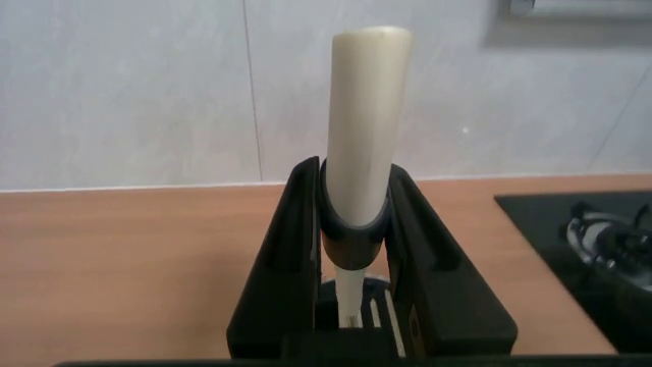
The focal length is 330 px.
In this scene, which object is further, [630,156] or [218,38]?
[630,156]

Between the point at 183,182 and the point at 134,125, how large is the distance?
15.3 centimetres

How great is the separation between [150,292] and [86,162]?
0.364 meters

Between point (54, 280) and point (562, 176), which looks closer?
point (54, 280)

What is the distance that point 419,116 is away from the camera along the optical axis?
0.684 metres

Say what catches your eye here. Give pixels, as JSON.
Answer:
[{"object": "knife", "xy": [367, 112]}]

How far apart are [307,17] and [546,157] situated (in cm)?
65.2

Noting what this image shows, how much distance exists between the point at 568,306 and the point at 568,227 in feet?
0.647

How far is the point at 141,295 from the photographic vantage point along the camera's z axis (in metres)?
0.479

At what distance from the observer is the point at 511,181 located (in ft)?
2.564

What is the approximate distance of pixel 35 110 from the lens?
59.9 centimetres

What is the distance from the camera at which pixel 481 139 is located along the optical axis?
737 mm

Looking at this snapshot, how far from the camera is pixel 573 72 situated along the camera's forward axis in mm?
661

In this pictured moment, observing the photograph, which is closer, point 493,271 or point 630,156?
point 493,271

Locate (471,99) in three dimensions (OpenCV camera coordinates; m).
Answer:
(0.300, -0.176, 0.671)

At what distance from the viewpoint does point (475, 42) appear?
60.0 centimetres

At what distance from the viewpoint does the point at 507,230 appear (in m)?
0.642

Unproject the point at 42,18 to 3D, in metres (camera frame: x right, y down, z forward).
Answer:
(-0.437, -0.259, 0.513)
